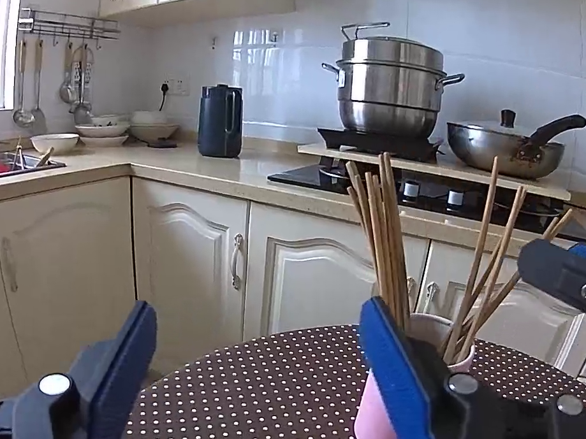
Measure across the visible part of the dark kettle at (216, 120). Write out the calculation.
Real span: about 14.3 cm
Opposite edges: (198, 119), (243, 122)
Apparent span = sqrt((243 - 198)^2 + (122 - 119)^2) = 45 px
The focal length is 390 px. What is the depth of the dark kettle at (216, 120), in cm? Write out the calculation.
Distance from the camera = focal length * real span / apparent span = 390 * 14.3 / 45 = 123.9 cm
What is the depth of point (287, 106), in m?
1.447
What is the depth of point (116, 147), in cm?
138.3
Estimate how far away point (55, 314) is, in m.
0.921
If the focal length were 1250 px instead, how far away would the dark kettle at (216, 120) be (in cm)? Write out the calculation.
Distance from the camera = focal length * real span / apparent span = 1250 * 14.3 / 45 = 397.2 cm
